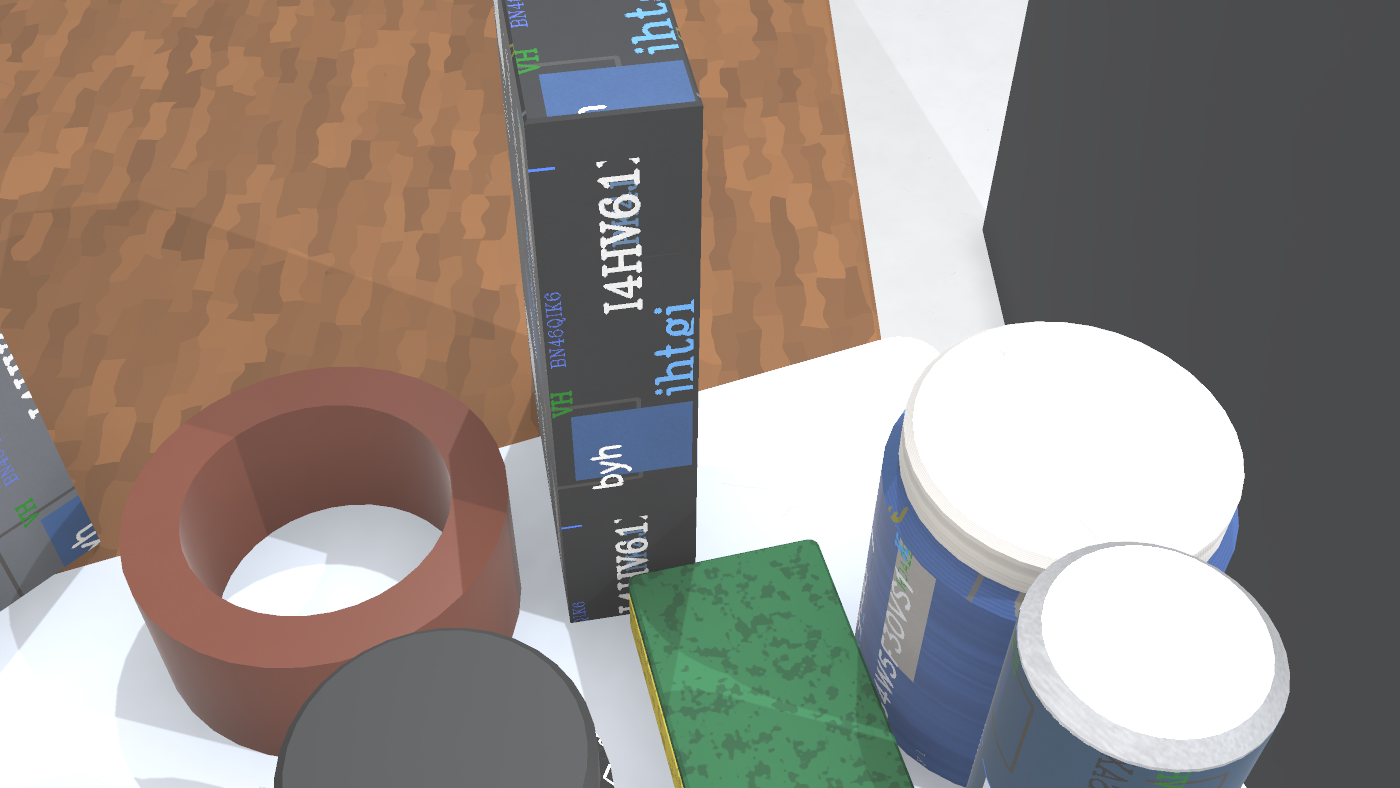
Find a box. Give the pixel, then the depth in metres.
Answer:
[609,278], 0.348 metres

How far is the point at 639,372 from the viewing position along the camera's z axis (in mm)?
373

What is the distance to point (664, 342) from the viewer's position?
0.37 meters

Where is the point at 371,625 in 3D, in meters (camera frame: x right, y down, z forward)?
(-0.087, 0.061, 0.391)

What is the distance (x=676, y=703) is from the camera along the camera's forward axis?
0.40 meters

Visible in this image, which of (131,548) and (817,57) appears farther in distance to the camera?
(817,57)

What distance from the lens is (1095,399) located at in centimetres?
36.9

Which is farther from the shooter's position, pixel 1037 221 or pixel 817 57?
pixel 1037 221

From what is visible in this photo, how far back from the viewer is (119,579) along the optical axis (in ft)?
1.50

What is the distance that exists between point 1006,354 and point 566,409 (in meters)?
0.11

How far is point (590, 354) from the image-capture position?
0.36 m

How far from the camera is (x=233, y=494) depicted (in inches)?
17.59

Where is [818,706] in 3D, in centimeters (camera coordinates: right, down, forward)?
(3.2, 8.5, 40.3)

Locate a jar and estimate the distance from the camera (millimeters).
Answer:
[1019,498], 347 millimeters

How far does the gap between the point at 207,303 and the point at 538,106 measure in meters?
0.27

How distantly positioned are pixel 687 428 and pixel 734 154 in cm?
23.9

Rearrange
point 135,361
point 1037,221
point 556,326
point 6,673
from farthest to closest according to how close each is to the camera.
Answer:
point 1037,221
point 135,361
point 6,673
point 556,326

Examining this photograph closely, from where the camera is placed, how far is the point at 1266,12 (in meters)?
1.02

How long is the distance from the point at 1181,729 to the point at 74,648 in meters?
0.32
